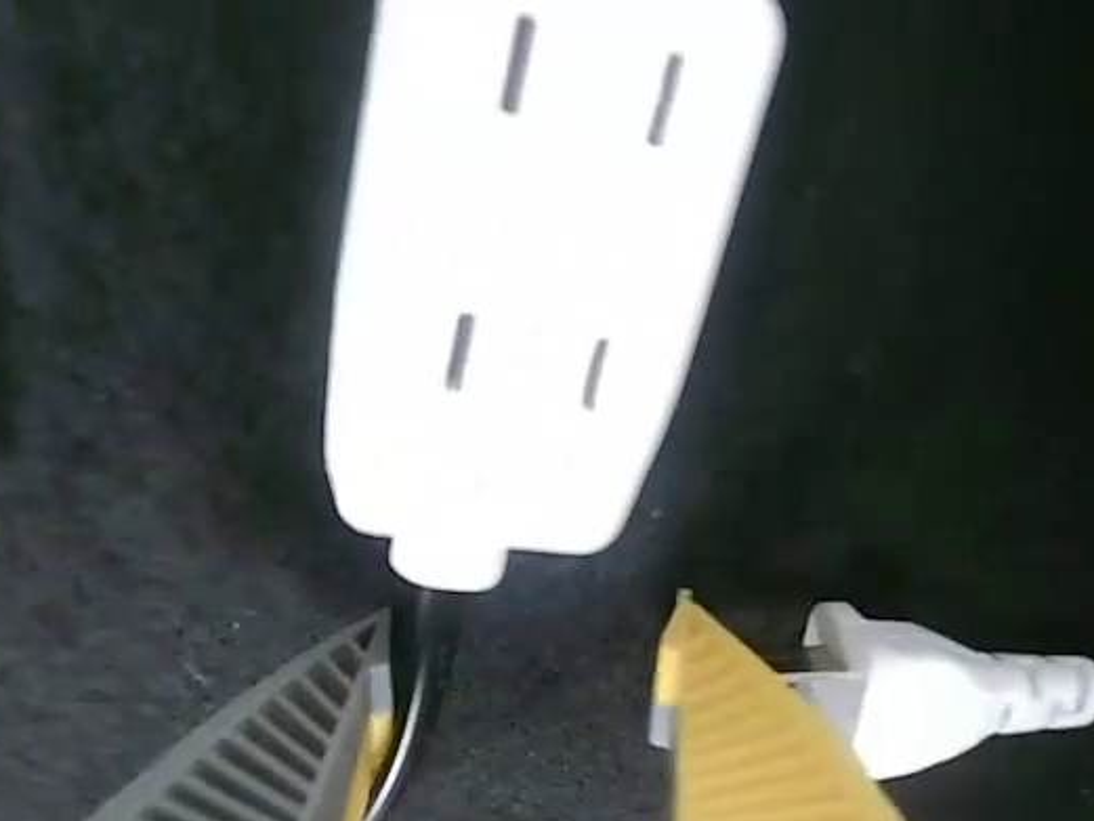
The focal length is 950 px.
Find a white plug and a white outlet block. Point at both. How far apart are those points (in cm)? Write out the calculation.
White plug: pixel (948, 696), depth ≈ 11.9 cm
White outlet block: pixel (549, 276), depth ≈ 8.0 cm
Gap across the image ≈ 6.9 cm
Depth gap = 11.9 − 8.0 = 3.9 cm
Straight-line distance = √(gap across the image² + depth gap²) = √(6.9² + 3.9²) = 7.9 cm
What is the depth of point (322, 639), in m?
0.121
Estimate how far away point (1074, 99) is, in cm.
9.3
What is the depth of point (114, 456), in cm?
10.6
